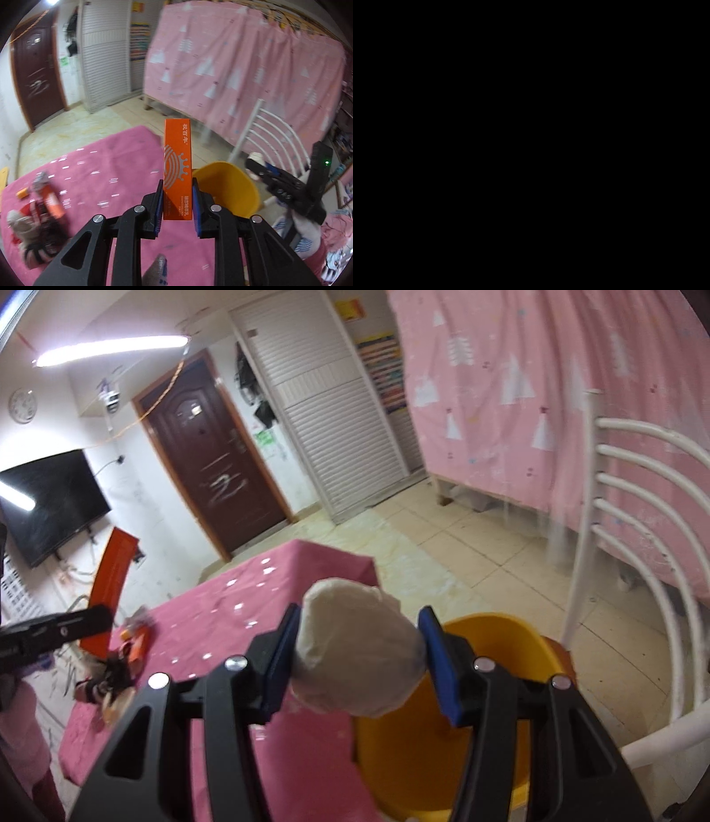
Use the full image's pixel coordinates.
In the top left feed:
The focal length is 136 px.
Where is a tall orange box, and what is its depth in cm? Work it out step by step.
Location: (178, 163)
Opposite edges: (164, 169), (192, 169)
Size in pixels = 192 - 164 = 28 px
Real size ≈ 2.3 cm
Depth = focal length · real size / size in pixels = 136 · 2.3 / 28 = 11.2 cm
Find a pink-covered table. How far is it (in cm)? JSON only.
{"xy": [99, 158], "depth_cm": 27.6}
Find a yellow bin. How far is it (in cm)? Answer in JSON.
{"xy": [229, 187], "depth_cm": 49.3}
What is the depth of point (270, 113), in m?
0.413
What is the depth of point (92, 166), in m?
0.259
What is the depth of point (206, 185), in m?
0.529
